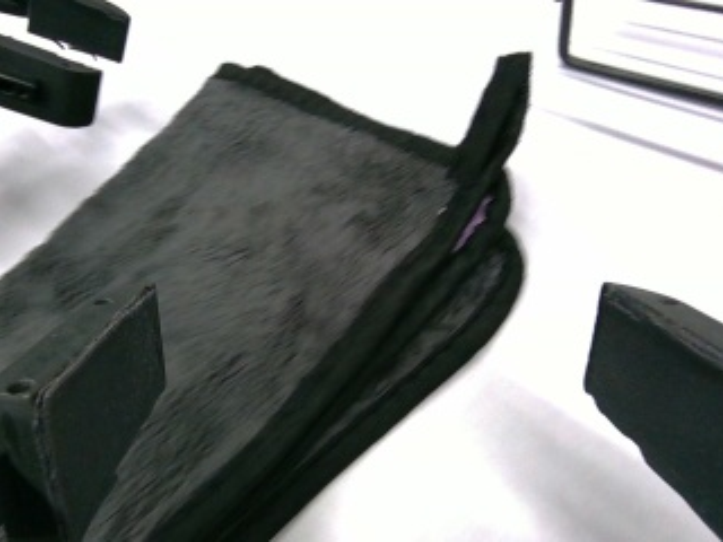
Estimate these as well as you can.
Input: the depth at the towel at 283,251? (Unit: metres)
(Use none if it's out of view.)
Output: Roughly 0.174 m from the viewpoint.
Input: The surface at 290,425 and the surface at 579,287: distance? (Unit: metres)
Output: Looks like 0.095 m.
